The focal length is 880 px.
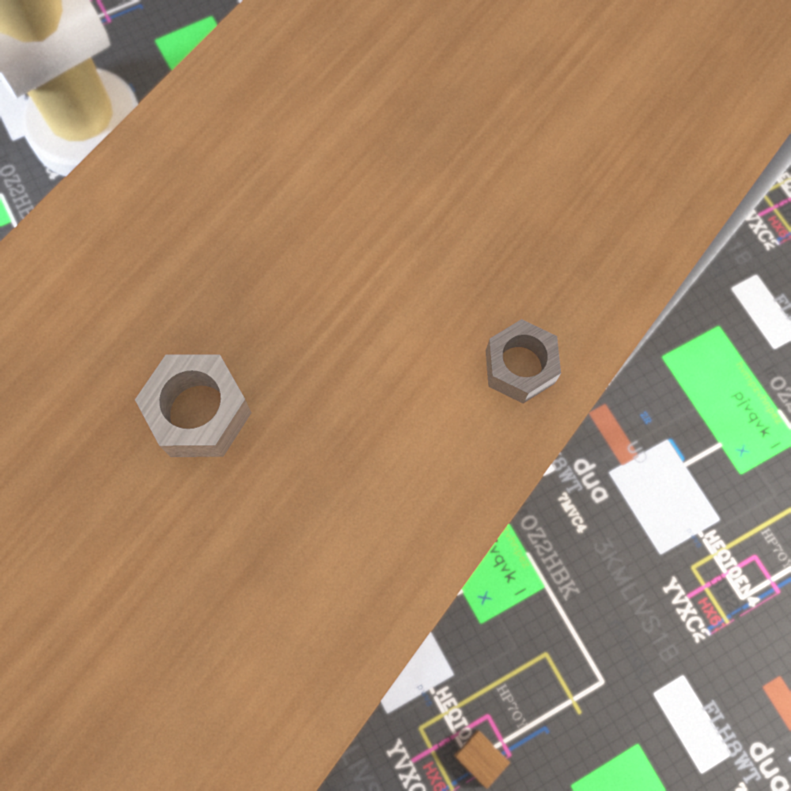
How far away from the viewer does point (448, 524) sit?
0.244 m

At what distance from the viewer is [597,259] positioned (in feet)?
0.882

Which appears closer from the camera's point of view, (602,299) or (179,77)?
(602,299)

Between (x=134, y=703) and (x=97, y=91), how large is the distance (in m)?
0.828

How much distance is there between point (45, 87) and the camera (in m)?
0.863

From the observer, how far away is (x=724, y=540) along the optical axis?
87.3 cm

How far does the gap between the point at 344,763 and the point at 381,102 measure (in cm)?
67.7

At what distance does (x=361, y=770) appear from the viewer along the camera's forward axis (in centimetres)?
80.3

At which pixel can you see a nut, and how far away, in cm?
(179, 380), 24.6 cm

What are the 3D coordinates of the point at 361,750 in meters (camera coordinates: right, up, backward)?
(-0.031, -0.325, -0.808)

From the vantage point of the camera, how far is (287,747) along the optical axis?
0.226m

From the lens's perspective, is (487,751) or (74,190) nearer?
(74,190)

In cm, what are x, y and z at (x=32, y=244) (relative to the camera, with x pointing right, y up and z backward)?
(-11.0, 4.5, -26.6)

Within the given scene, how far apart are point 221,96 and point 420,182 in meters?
0.071

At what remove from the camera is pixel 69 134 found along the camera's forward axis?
3.082 feet

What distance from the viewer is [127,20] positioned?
1041 millimetres

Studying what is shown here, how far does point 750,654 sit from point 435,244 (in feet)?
2.366

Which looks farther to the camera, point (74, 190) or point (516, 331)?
point (74, 190)
